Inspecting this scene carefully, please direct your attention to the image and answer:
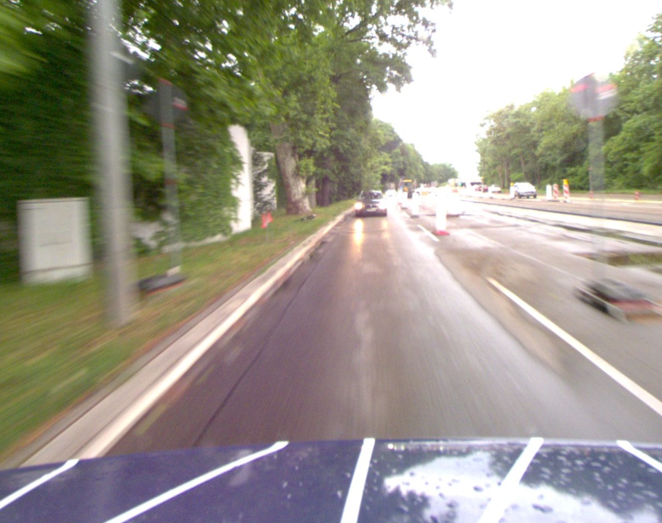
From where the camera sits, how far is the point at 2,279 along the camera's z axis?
27.1 ft

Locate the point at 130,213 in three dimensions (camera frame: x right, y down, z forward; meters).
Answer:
(-4.30, -1.10, 11.14)

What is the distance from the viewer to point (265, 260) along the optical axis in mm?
10387

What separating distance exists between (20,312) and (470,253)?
8.72m

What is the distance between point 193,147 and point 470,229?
32.9 ft

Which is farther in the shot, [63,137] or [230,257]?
[230,257]

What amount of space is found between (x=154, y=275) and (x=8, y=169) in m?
2.84

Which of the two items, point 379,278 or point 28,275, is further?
point 379,278

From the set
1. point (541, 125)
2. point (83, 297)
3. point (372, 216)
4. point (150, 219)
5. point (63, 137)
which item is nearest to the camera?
point (83, 297)

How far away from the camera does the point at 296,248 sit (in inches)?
517

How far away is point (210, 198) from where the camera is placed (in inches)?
575

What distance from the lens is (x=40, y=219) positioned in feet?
26.4

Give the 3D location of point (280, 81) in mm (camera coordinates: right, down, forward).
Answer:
(-2369, -8782, 23347)

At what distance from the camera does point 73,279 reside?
831 centimetres

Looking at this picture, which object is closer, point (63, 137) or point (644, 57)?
point (63, 137)

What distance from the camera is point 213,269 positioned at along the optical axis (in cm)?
974

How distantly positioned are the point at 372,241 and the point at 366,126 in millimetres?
31010

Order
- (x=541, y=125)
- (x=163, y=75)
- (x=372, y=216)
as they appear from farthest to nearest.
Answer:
(x=541, y=125), (x=372, y=216), (x=163, y=75)

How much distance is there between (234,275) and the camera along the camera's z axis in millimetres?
8861

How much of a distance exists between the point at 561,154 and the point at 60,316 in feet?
220

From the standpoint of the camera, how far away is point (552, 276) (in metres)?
8.50

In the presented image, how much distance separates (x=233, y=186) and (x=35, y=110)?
432 inches

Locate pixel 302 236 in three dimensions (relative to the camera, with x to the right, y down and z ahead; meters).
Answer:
(-0.83, -0.84, 15.57)
